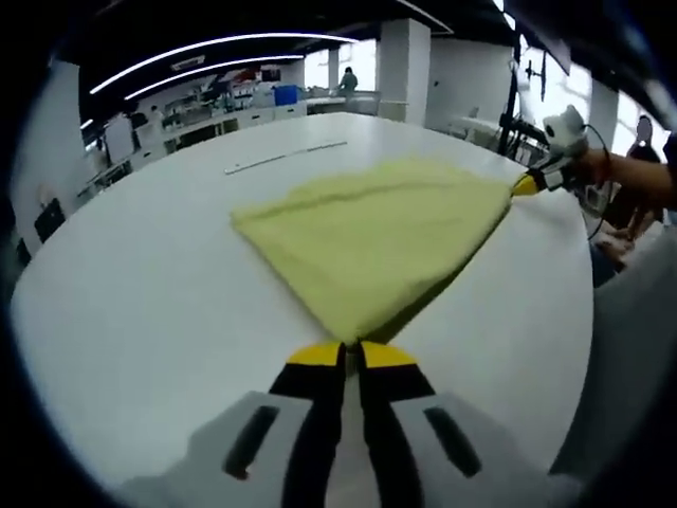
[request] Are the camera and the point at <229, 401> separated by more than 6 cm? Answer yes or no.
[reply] yes
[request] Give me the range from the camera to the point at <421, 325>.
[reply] Somewhere near 14.4 cm.
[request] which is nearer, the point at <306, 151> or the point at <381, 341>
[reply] Looks like the point at <381, 341>.
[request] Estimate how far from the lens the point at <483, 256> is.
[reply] About 19.7 cm from the camera.
